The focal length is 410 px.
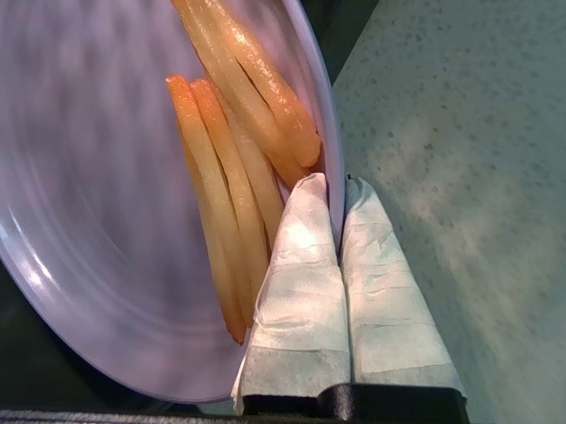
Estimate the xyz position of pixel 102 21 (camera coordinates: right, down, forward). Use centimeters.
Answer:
(-7.8, -8.3, 17.7)

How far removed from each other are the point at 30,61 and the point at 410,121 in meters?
0.179

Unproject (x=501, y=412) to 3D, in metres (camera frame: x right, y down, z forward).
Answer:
(0.104, 0.096, 0.190)

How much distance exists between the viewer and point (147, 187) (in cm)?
19.1

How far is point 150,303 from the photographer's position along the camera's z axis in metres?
0.198

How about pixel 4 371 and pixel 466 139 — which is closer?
pixel 466 139

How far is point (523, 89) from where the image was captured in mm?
160

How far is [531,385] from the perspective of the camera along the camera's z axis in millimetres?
181

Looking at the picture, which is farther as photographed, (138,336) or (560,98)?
(138,336)

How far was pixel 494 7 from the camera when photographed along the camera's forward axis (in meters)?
0.159

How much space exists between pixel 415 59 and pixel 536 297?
11.6cm

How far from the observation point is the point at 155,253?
0.642 ft

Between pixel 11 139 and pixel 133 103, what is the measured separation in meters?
0.071

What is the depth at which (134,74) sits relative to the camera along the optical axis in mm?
179

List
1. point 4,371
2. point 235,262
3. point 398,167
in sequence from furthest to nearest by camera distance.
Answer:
point 4,371, point 398,167, point 235,262

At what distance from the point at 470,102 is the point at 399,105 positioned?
0.030 m

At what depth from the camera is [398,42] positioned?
0.179 meters

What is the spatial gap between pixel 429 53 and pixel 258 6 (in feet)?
0.261

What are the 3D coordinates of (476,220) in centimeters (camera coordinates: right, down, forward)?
(8.6, 0.4, 17.9)

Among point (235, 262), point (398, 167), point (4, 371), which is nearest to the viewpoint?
point (235, 262)

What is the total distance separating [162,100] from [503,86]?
0.142m

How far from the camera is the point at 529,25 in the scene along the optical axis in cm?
15.4

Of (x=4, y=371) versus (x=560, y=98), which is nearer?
(x=560, y=98)
